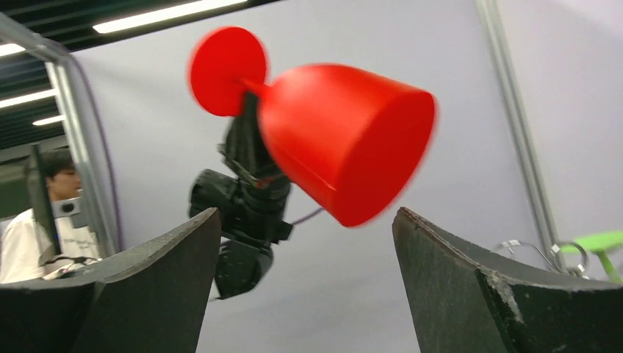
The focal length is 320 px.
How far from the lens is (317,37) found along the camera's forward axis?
76.4 centimetres

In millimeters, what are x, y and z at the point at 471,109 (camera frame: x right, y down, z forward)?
(402, -168, 787)

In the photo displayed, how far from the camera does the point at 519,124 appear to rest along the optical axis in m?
0.770

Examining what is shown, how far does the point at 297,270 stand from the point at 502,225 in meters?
0.522

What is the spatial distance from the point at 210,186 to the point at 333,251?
437 millimetres

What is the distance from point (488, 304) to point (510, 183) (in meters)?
0.856

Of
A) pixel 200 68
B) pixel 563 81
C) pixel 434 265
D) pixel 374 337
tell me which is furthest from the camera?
pixel 374 337

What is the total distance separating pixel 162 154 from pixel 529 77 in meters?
0.879

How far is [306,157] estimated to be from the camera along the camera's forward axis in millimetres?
172

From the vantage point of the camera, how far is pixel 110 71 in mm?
743

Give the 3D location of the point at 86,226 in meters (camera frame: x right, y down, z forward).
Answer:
(-0.509, 0.112, 0.717)

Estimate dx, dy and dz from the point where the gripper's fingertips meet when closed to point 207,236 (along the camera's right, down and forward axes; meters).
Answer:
(-0.040, 0.007, -0.022)

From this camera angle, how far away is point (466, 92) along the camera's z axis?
78.7cm

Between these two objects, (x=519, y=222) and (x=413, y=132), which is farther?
(x=519, y=222)

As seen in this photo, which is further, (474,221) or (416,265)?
(474,221)

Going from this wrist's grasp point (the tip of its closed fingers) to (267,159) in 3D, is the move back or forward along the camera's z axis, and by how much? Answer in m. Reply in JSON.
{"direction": "forward", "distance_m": 0.171}

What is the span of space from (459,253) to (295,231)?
2.236 feet

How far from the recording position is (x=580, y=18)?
596 millimetres

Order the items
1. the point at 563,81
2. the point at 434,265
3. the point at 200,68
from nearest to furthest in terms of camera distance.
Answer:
the point at 434,265 → the point at 200,68 → the point at 563,81

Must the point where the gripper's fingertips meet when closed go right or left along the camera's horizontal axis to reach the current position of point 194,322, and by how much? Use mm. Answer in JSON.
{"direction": "left", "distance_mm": 40}

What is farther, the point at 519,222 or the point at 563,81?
the point at 519,222

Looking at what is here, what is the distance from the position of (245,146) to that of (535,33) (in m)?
0.731

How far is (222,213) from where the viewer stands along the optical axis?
407 millimetres

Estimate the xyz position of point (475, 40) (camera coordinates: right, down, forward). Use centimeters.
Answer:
(41.5, -34.4, 78.8)

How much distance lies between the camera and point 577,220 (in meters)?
0.706

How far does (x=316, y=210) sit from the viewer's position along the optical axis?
0.761 meters

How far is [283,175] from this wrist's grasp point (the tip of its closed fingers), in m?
0.196
